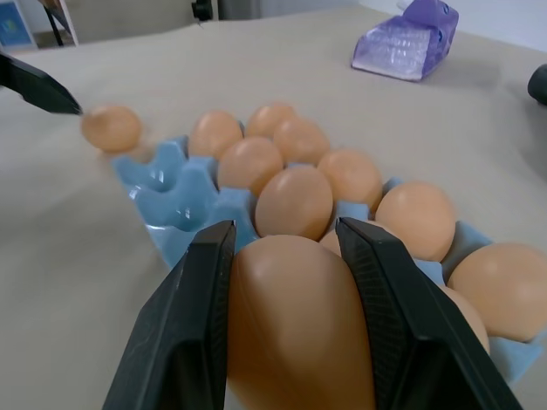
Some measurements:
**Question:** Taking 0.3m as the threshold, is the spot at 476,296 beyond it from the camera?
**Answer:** no

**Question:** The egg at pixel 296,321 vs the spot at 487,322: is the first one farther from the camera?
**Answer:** no

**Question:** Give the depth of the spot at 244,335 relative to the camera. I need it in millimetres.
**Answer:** 75mm, roughly.

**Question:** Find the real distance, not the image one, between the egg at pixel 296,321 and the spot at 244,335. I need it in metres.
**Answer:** Somewhere around 0.012m.

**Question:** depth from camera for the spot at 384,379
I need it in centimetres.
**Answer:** Maybe 6.3cm.

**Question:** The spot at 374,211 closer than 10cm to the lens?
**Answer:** no

